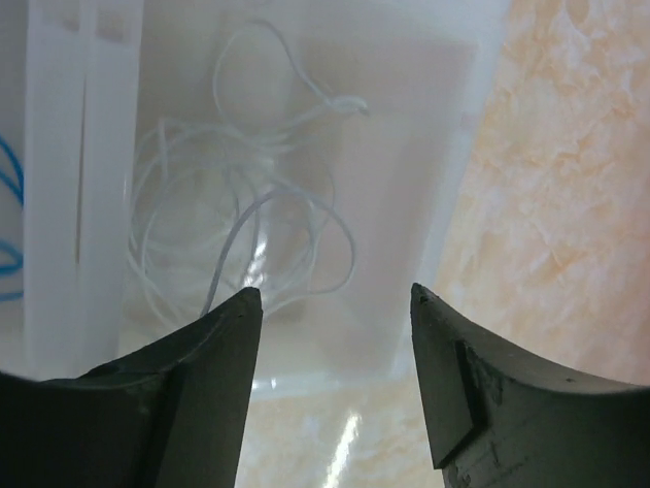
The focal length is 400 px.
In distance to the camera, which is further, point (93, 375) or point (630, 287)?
point (630, 287)

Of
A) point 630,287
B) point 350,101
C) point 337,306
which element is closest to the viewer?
point 350,101

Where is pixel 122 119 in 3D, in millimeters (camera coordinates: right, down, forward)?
(-79, -48, 156)

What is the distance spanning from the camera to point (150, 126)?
0.535ft

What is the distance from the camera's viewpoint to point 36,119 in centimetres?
14.5

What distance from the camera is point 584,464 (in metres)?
0.05

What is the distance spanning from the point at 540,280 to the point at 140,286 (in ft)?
0.98

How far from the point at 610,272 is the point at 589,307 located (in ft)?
0.13

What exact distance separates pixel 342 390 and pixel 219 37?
21.7 cm

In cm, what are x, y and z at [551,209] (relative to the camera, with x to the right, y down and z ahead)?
(17.5, -2.6, 30.5)

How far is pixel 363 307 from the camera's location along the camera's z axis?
0.25 metres

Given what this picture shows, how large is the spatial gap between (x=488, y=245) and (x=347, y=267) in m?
0.12

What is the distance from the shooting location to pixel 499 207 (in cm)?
27.7

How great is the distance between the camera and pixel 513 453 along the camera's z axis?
63mm

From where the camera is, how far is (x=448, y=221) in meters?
0.26

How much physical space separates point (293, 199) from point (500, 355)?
5.43 inches

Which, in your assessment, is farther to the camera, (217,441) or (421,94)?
(421,94)

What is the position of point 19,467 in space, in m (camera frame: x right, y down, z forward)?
(-0.032, 0.023, 0.042)

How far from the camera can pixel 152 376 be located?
69mm

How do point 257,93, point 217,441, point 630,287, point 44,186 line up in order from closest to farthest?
point 217,441 < point 44,186 < point 257,93 < point 630,287

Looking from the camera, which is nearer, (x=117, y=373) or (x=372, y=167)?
(x=117, y=373)

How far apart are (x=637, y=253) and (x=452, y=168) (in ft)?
0.90

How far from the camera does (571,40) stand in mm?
256
